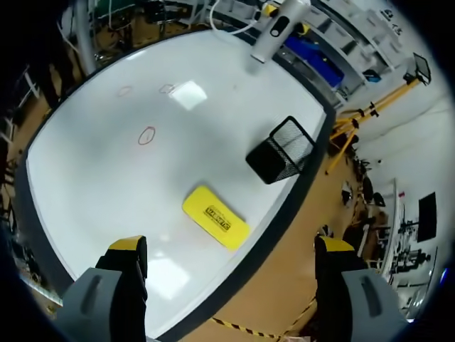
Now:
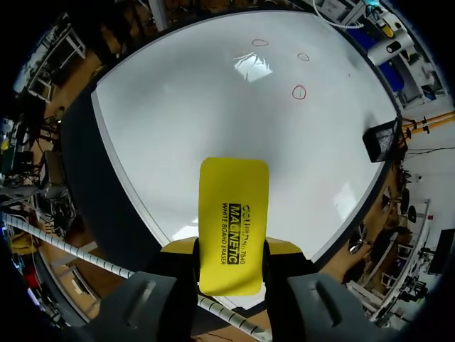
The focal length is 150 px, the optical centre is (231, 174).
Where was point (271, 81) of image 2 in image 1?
[119, 133]
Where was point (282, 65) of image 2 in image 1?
[137, 109]
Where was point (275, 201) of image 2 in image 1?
hidden
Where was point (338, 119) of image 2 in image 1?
[198, 148]
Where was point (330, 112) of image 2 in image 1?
[186, 144]
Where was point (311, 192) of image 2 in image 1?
[161, 239]
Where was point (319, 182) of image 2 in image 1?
[169, 228]
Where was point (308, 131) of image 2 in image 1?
[151, 177]
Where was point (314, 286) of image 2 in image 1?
on the gripper
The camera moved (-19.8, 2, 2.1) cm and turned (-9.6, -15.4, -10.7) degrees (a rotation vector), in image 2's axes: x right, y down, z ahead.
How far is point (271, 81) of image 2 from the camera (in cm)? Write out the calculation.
In image 1: (119, 133)
Lens distortion: too large to triangulate
Depth by eye ≈ 22.6 cm
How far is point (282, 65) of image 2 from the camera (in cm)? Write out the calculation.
In image 1: (137, 109)
Lens distortion: too large to triangulate
Depth by eye ≈ 23.2 cm
